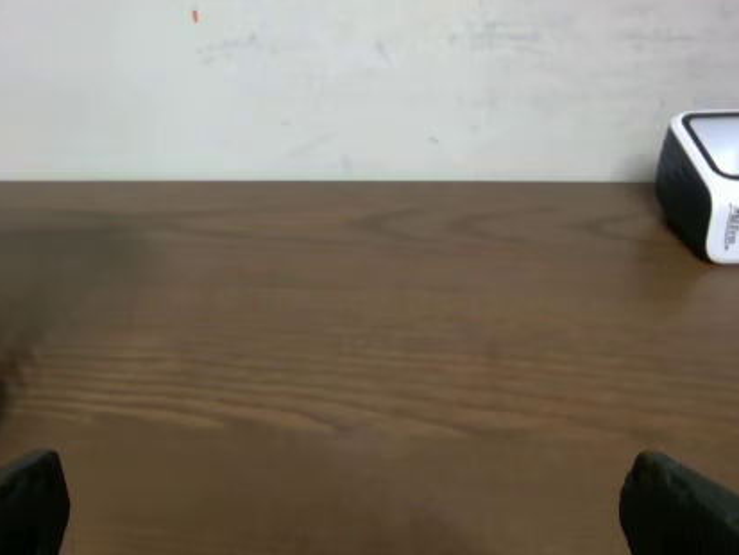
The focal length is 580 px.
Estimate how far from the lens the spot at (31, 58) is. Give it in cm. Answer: The spot at (31, 58) sits about 56.1 centimetres away.
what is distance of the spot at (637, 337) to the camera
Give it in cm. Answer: It's roughly 38.9 centimetres from the lens.
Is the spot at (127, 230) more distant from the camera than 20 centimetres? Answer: Yes
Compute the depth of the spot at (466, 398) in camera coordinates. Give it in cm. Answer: The camera is 34.1 centimetres from the spot at (466, 398).
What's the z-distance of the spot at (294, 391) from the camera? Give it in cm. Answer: About 34.7 centimetres from the camera.
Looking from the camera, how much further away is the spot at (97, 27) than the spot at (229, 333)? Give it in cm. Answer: 15.0 centimetres behind.
